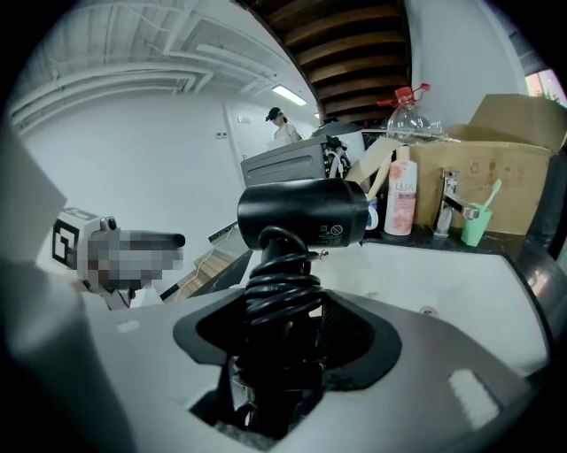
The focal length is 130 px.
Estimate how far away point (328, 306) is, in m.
0.090
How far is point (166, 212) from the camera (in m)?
1.302
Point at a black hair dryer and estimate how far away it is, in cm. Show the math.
Pixel: (301, 212)
Endpoints: (237, 213), (368, 212)
Size in the image = √((368 - 237)² + (213 - 212)²) = 131 px
Actual size ≈ 12.0 cm
Depth = focal length × actual size / size in the image = 130 × 12.0 / 131 = 11.9 cm
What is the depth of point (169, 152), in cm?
121.6
